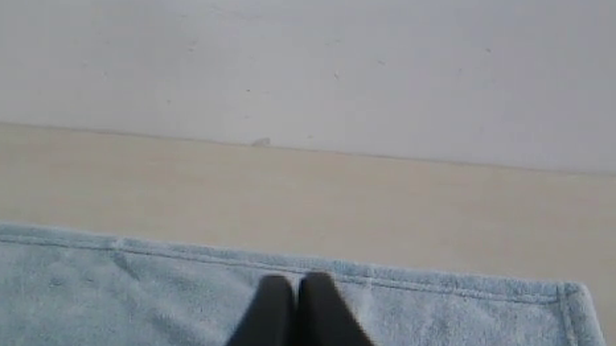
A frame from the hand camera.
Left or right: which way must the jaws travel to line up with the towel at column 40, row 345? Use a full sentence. With the gripper as reference, the towel at column 40, row 345 sits to the left.
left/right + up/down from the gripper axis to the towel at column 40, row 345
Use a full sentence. Aligning the claw with the towel at column 40, row 345 in the gripper's own frame takes 0.165 m to the left and 0.199 m down.
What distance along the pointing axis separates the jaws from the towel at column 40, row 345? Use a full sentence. The along-axis distance from the fingertips to the towel at column 40, row 345 works out to 0.255 m.
